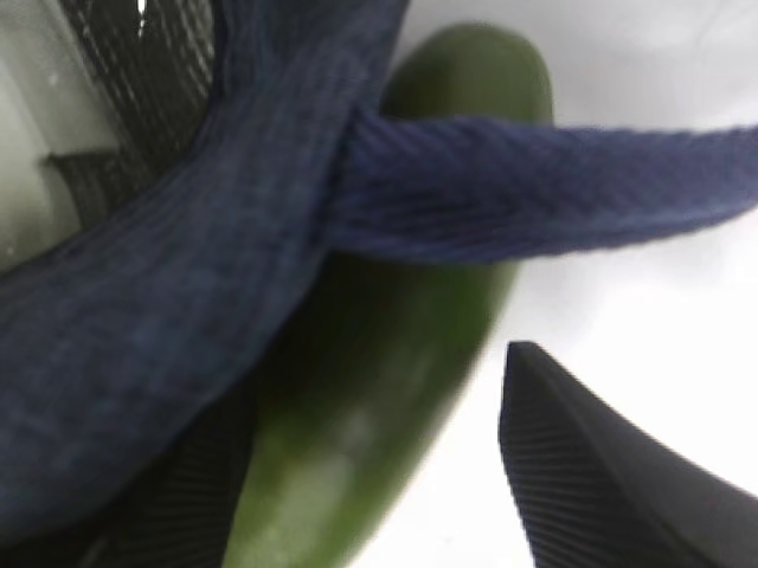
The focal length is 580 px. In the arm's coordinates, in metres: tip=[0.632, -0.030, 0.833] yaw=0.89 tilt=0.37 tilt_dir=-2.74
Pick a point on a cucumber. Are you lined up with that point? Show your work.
Cucumber: at (361, 378)
Where the gripper would land: (381, 377)
Error right in the picture ≈ -0.004 m
Error up in the picture ≈ -0.001 m
Picture right, in the arm's axes = (cos(yaw), sin(yaw)) = (cos(0.89), sin(0.89)) = (0.629, 0.777)
Picture up, in the arm's axes = (-sin(yaw), cos(yaw)) = (-0.777, 0.629)
Move = error right × picture right + error up × picture up = -0.004 × (0.629, 0.777) + (-0.001) × (-0.777, 0.629) = (-0.002, -0.004) m
Target = tip + move = (0.632, -0.030) + (-0.002, -0.004) = (0.630, -0.034) m
Distance to move = √((-0.002)² + (-0.004)²) = 0.004 m
Lined up (within 0.02 m)? 0.004 < 0.02, so yes
